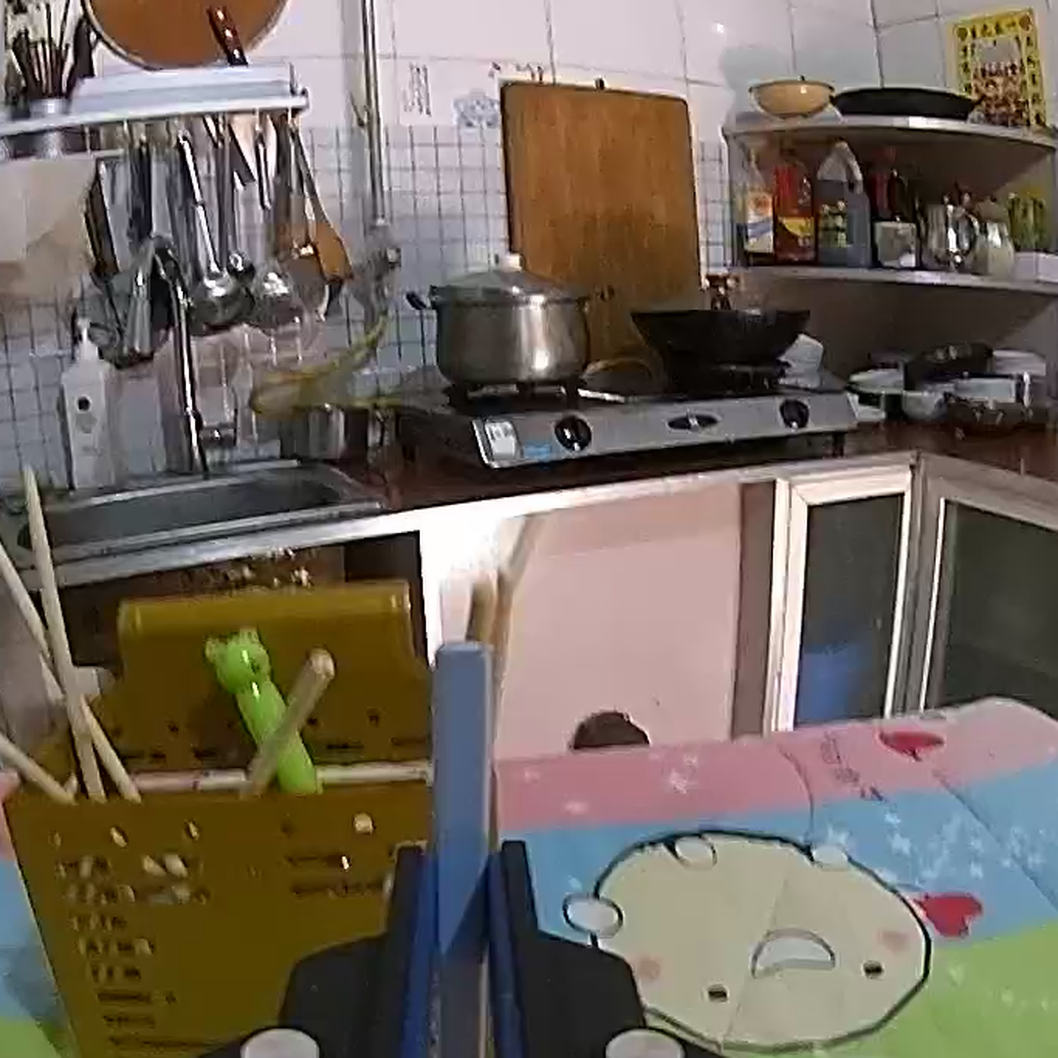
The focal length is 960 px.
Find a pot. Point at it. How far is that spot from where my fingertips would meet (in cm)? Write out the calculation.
Where the fingertips would meet: pixel (462, 883), depth ≈ 12.9 cm
Pot: pixel (507, 327), depth ≈ 138.1 cm
Forward = object depth - fingertip depth = 138.1 - 12.9 = 125.2 cm
Right of the fingertips ≈ 7.8 cm
Down from the fingertips ≈ -47.3 cm
Straight-line distance = √(forward² + right² + down²) = √(125.2² + 7.8² + (-47.3)²) = 134.1 cm
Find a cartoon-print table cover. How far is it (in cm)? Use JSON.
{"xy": [962, 906], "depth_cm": 36.3}
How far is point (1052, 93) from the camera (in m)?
1.530
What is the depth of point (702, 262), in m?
1.900
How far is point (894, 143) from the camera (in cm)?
172.1
